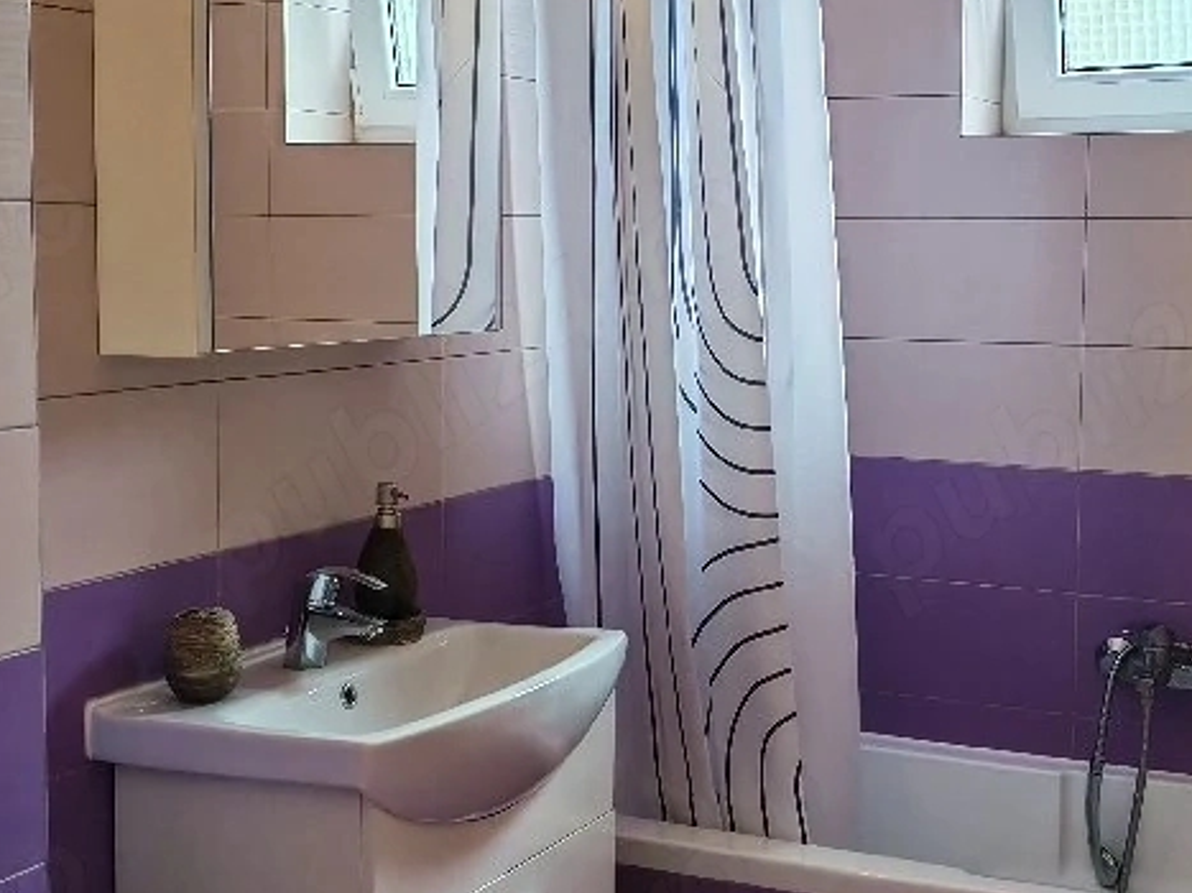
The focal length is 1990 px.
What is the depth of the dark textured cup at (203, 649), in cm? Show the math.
Opposite edges: (203, 606), (203, 705)
Actual size ≈ 11.0 cm
Apparent size = 705 - 606 = 99 px
Depth = focal length × actual size / apparent size = 1990 × 11.0 / 99 = 221.1 cm
